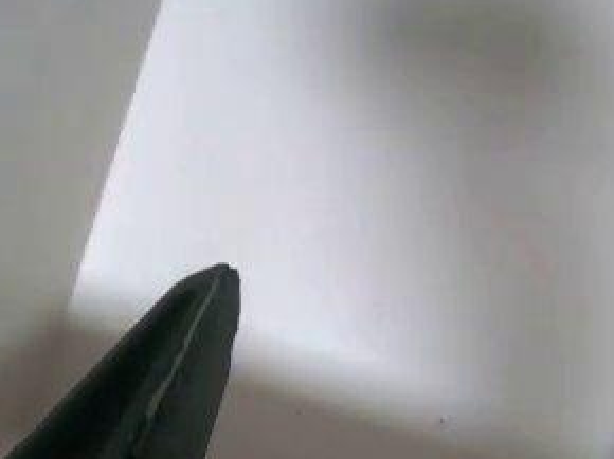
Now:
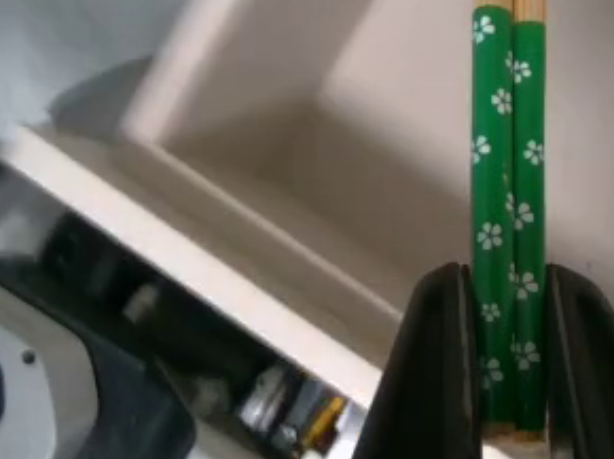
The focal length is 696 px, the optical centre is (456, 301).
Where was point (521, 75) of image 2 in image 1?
moved
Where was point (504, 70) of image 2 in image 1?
moved
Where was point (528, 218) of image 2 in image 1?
moved
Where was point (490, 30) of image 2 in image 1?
moved
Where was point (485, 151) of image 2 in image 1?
moved
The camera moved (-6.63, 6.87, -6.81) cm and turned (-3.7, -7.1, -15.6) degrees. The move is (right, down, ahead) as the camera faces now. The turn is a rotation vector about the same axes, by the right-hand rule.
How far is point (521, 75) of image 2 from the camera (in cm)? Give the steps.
Match in image 1: it moved, so can't triangulate
Depth by eye ≈ 12.5 cm
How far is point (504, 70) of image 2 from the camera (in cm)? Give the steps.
Match in image 1: it moved, so can't triangulate
Depth by eye ≈ 12.3 cm
